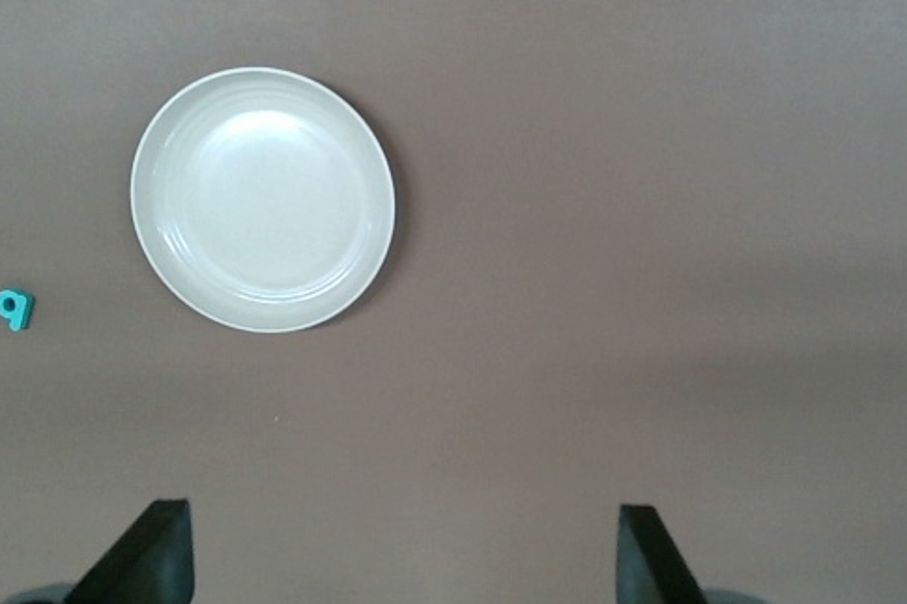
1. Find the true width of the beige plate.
7.9 inches
